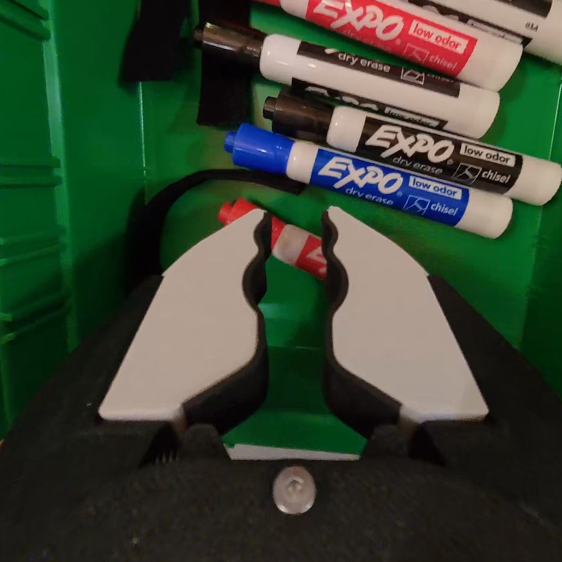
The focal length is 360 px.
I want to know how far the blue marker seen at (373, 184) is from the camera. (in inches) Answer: 5.7
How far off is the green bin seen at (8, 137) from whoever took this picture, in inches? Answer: 4.3
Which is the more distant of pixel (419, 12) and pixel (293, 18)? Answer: pixel (293, 18)
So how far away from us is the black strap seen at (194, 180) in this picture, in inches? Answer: 5.9
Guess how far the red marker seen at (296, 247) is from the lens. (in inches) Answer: 6.2
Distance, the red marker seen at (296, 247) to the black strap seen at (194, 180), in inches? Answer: 2.0
